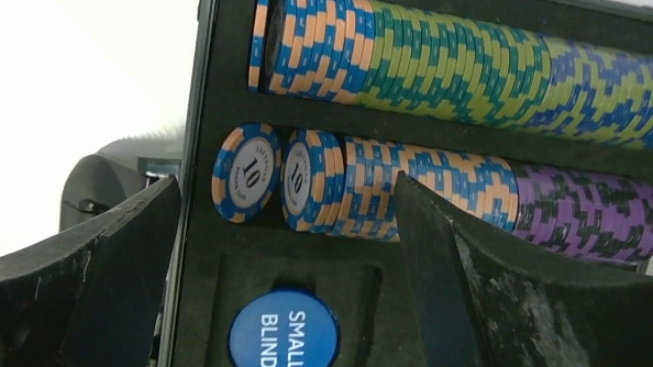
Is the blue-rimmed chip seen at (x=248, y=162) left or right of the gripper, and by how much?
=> left by 0.015 m
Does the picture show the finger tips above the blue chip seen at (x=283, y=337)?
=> yes
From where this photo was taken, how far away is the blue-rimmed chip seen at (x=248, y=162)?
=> around 0.165 m
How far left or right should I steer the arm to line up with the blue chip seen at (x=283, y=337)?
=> left by 0.004 m
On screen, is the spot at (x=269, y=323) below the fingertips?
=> yes
